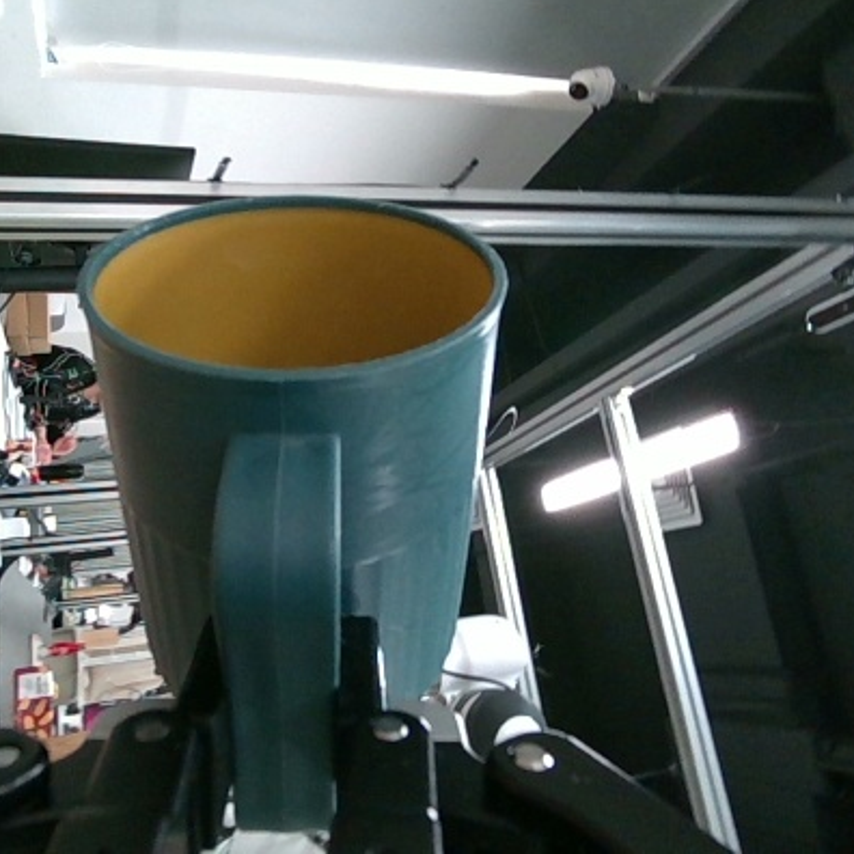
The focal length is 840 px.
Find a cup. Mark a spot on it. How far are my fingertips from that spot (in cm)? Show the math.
Where the fingertips would meet: pixel (288, 661), depth ≈ 16.4 cm
Cup: pixel (294, 346), depth ≈ 18.5 cm
Forward = object depth − fingertip depth = 18.5 − 16.4 = 2.1 cm
Right of the fingertips ≈ 0.0 cm
Down from the fingertips ≈ -6.2 cm
Straight-line distance = √(forward² + right² + down²) = √(2.1² + 0.0² + (-6.2)²) = 6.5 cm
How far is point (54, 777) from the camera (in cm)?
11.3
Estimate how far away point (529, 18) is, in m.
3.406
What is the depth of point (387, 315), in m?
0.179
